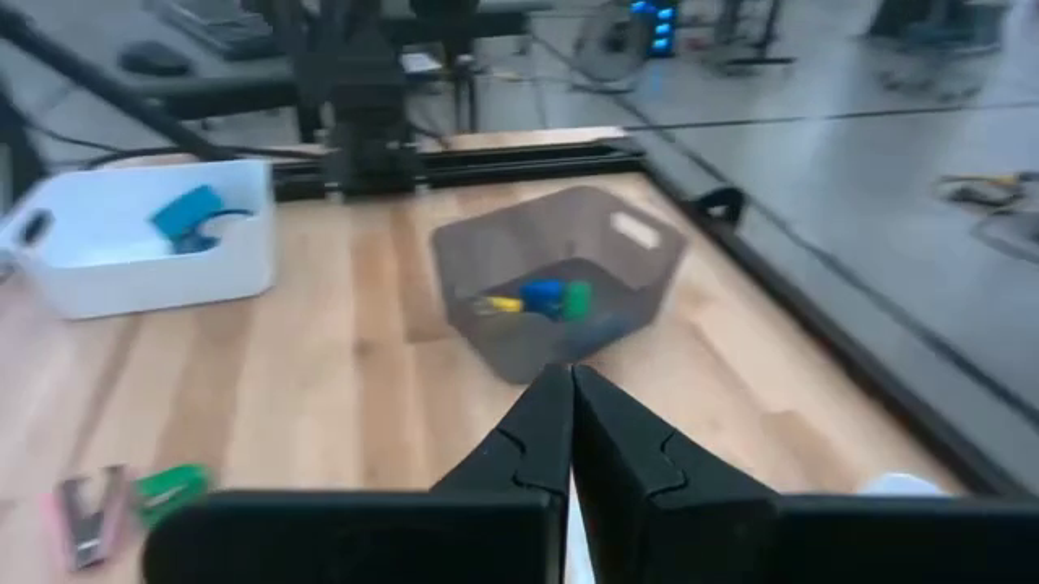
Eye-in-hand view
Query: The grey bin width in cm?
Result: 21.7 centimetres
